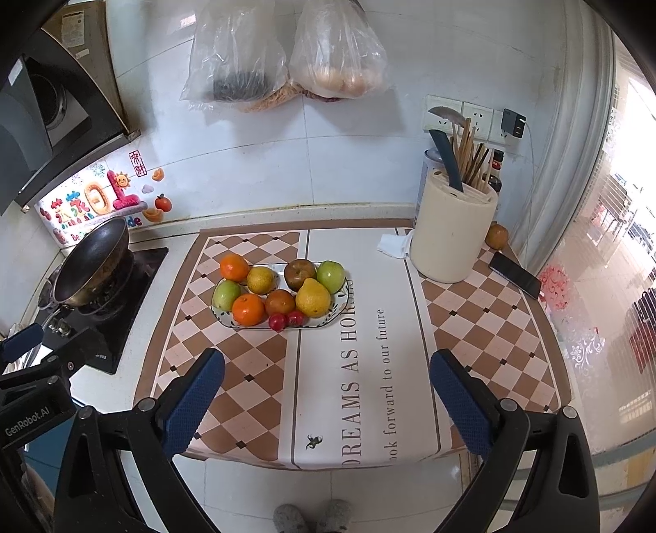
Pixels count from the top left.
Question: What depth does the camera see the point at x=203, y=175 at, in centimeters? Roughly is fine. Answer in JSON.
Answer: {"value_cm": 56}

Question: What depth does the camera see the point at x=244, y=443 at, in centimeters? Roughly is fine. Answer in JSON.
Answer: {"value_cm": 32}

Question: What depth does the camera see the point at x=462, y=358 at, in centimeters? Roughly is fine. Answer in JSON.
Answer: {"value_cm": 39}

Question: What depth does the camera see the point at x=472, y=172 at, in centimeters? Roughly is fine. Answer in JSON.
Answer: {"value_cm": 39}

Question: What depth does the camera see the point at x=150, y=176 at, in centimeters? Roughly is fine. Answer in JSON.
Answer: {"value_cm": 53}

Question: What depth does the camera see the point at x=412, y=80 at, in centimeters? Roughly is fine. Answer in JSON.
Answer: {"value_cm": 38}

